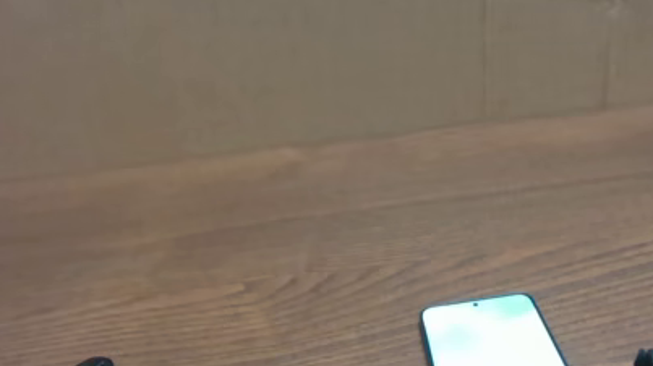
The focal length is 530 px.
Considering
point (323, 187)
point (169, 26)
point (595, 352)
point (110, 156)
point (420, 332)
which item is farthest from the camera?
point (110, 156)

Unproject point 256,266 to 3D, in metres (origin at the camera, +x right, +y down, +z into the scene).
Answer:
(-0.055, 0.067, 0.429)

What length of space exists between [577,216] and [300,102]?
0.331 meters

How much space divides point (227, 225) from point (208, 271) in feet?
0.229

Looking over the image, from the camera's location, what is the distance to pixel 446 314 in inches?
13.03

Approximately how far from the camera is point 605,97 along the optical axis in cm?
60.1

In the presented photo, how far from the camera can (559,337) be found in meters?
0.309

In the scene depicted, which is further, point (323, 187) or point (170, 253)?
point (323, 187)

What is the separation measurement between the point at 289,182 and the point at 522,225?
243 millimetres

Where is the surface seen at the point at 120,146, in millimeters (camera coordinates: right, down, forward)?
(-239, -42, 645)

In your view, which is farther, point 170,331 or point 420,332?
point 170,331

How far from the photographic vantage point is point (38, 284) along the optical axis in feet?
1.495

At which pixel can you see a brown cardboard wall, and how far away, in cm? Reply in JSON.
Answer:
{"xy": [349, 23], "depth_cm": 57.6}

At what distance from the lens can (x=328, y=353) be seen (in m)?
0.332

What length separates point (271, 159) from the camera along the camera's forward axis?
613mm

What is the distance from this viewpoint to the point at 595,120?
0.579 m

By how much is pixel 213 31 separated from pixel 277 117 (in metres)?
0.115

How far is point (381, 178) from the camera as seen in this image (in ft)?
1.743
